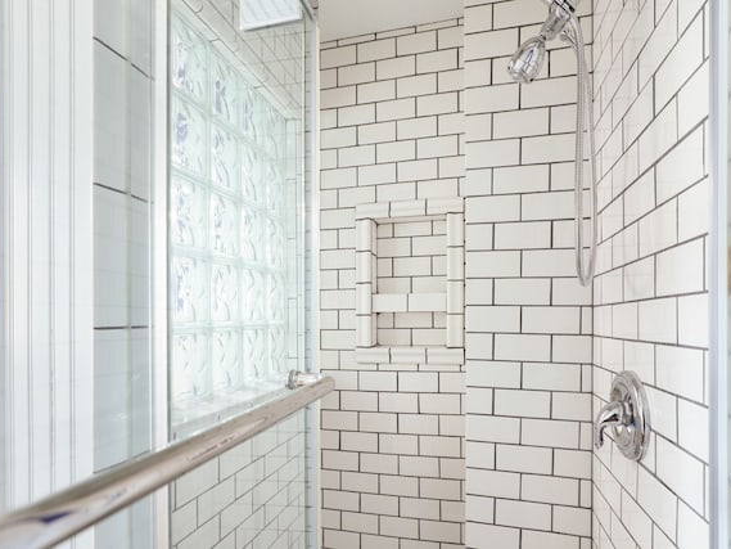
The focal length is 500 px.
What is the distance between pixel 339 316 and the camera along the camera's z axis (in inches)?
88.8

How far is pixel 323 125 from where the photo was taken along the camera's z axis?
228 cm

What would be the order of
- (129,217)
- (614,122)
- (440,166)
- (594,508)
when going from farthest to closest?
1. (440,166)
2. (594,508)
3. (614,122)
4. (129,217)

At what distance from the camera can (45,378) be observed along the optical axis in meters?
0.45

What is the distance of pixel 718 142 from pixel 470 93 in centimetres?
104

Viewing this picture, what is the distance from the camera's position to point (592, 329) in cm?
144

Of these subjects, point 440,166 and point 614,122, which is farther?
point 440,166

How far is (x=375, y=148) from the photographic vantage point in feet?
7.28

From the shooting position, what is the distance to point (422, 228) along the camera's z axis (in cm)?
219

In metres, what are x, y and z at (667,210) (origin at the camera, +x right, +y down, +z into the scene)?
(0.51, -0.11, 0.82)

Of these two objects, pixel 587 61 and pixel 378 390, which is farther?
pixel 378 390

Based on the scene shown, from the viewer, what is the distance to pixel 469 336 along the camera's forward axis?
1555 millimetres

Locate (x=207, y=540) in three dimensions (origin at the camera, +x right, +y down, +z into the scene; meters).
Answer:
(-0.23, 0.39, 0.74)

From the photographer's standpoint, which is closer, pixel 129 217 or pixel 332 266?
pixel 129 217

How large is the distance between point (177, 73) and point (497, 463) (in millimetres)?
1366

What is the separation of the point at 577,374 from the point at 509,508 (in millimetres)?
457

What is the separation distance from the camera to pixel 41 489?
0.44m

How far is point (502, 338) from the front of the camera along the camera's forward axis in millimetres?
1516

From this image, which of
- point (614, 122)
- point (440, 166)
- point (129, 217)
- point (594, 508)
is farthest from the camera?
point (440, 166)

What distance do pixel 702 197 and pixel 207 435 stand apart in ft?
2.33

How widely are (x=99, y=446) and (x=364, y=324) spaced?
66.3 inches

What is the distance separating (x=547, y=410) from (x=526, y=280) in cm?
39

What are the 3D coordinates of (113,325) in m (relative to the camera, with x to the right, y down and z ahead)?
(-0.27, 0.05, 0.54)
